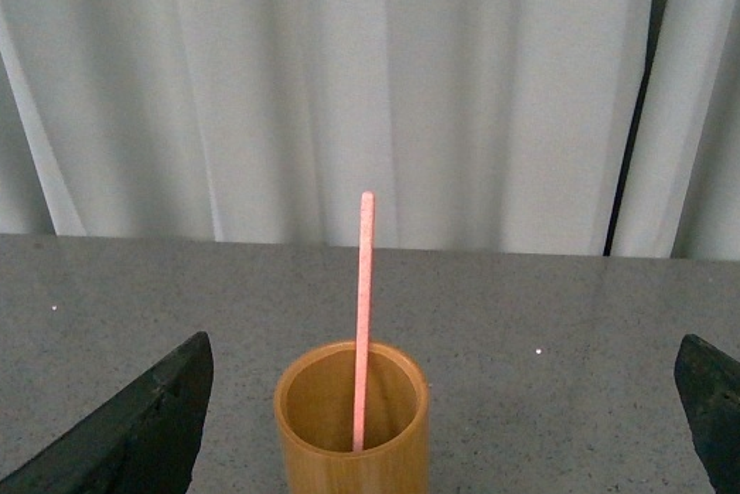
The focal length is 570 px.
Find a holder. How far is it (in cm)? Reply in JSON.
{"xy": [354, 470], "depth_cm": 26.2}
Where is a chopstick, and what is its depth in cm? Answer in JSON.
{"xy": [362, 314], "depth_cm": 31.4}
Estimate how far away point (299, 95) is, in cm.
61.5
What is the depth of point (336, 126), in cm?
60.2
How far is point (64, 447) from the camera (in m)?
0.070
